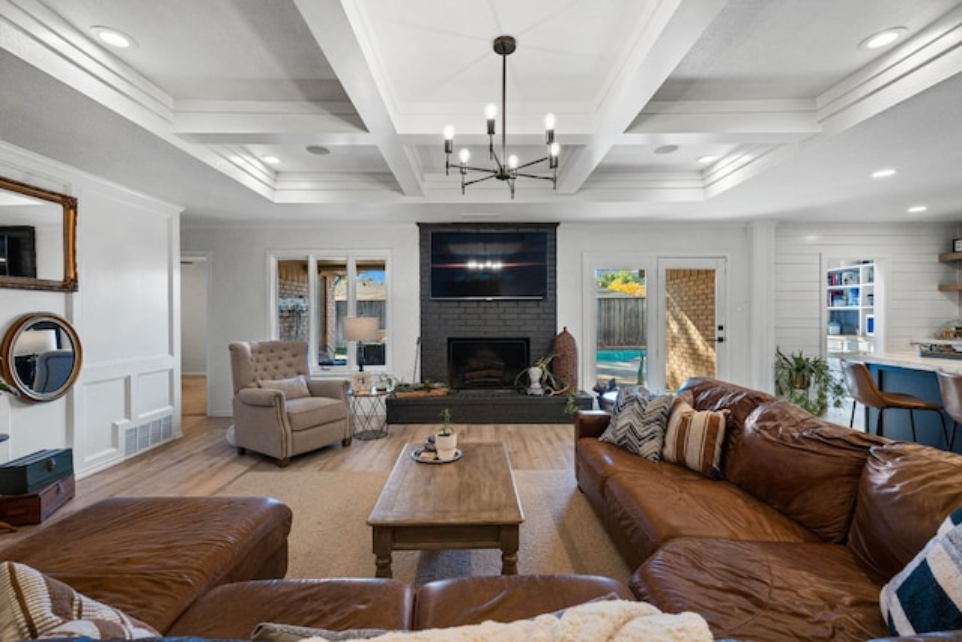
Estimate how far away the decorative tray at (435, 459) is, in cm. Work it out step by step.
Opposite edges: (410, 455), (462, 457)
Real span: about 29.8 cm
Apparent span = sqrt((462 - 410)^2 + (457 - 455)^2) = 52 px
Focal length: about 440 px
Depth = focal length * real span / apparent span = 440 * 29.8 / 52 = 252.2 cm
